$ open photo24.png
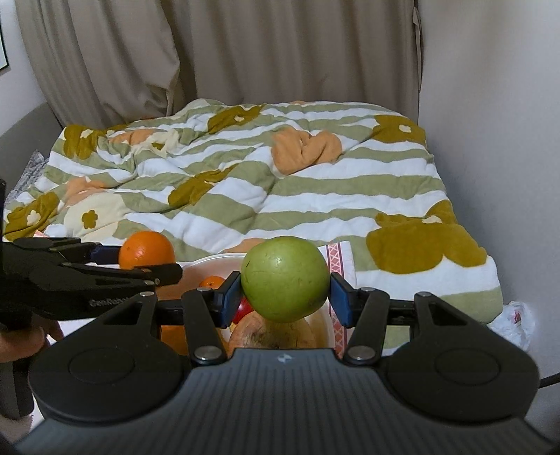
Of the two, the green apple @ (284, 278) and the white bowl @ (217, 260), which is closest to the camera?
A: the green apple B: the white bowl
A: the green apple
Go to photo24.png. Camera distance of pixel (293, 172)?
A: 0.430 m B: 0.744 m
B: 0.744 m
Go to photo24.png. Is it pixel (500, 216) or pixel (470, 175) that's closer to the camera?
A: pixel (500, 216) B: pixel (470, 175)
A: pixel (500, 216)
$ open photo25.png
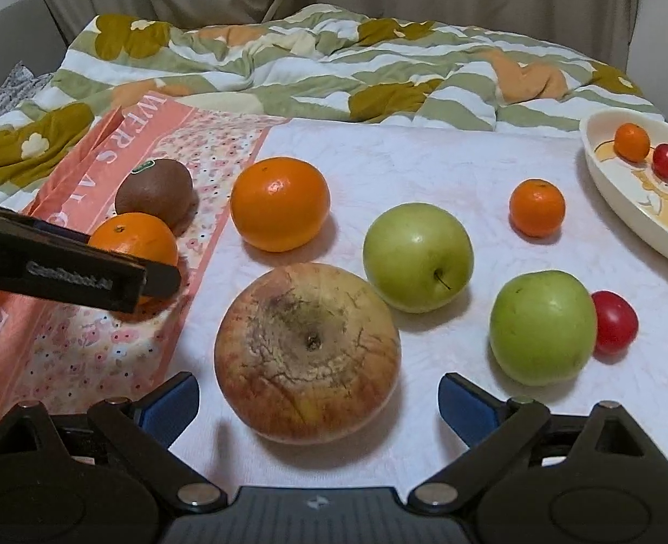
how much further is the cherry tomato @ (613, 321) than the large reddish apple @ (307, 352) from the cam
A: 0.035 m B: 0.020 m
A: 0.035 m
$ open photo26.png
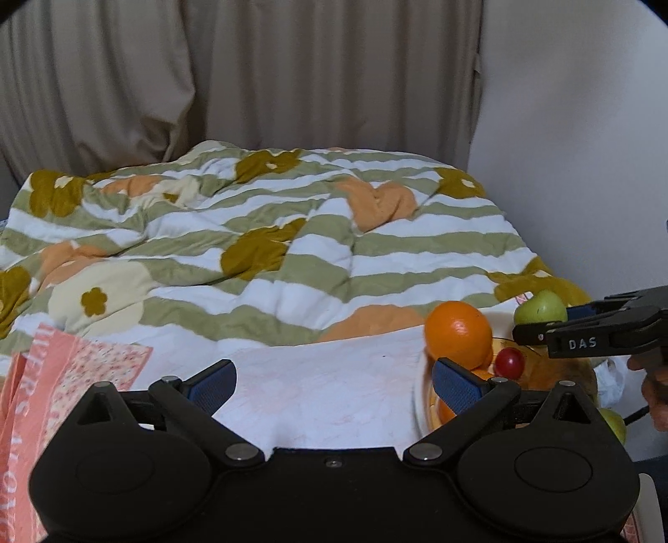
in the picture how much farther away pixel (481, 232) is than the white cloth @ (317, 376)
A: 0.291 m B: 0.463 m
B: 0.463 m
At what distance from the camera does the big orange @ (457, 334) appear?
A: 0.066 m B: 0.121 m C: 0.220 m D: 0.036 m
C: 0.220 m
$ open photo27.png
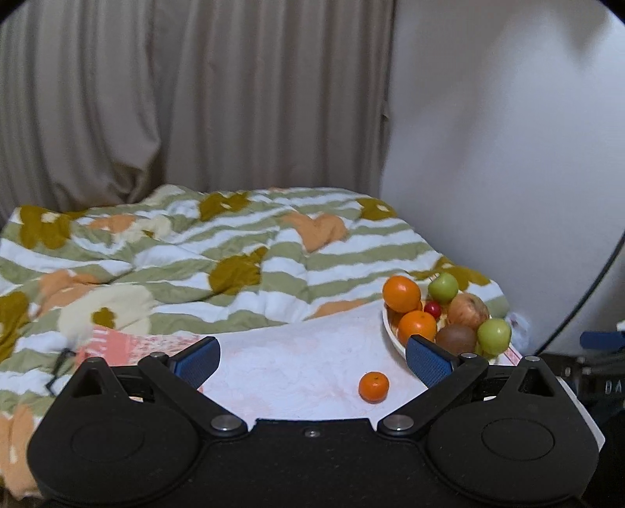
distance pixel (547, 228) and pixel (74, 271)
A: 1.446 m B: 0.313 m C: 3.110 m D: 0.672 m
A: 1.446 m
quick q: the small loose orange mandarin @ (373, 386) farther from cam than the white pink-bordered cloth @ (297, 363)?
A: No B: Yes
A: No
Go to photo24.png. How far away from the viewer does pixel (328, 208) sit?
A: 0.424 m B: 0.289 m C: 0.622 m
C: 0.622 m
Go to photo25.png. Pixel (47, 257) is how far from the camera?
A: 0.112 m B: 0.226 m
A: 0.112 m
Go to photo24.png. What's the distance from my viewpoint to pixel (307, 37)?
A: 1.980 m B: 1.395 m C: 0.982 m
C: 0.982 m
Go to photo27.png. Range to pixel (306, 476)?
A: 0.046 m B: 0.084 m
A: 0.046 m
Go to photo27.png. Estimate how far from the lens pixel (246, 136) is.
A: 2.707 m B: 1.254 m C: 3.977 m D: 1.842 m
B: 1.254 m
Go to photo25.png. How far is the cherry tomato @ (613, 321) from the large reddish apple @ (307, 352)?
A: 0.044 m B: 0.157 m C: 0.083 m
B: 0.157 m
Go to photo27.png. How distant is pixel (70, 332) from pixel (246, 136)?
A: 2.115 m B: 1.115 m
B: 1.115 m
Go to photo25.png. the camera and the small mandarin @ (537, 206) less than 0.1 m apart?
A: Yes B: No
B: No
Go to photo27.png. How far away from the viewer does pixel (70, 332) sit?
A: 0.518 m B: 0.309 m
A: 0.518 m
